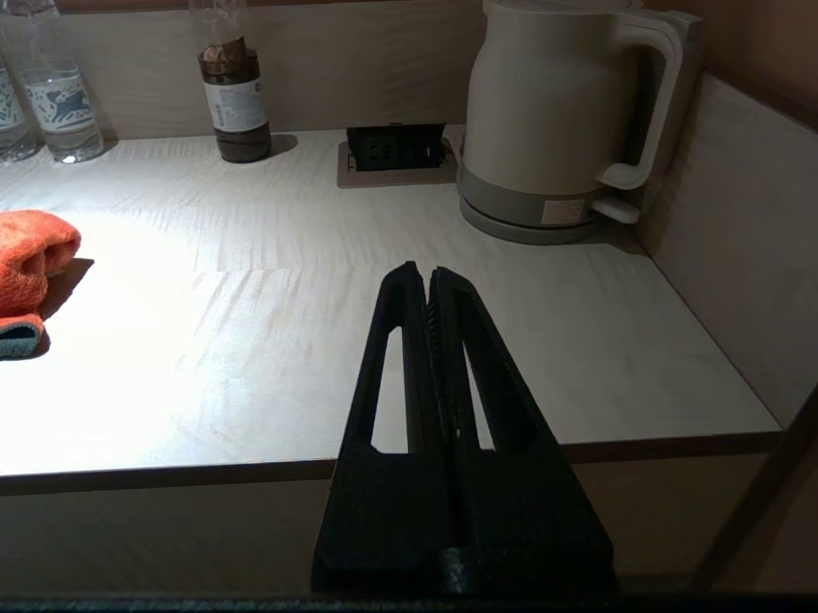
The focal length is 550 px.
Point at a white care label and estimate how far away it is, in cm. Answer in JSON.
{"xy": [235, 100], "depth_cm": 60.8}
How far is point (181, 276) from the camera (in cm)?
47.1
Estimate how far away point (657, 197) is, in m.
0.450
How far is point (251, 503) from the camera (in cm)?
33.5
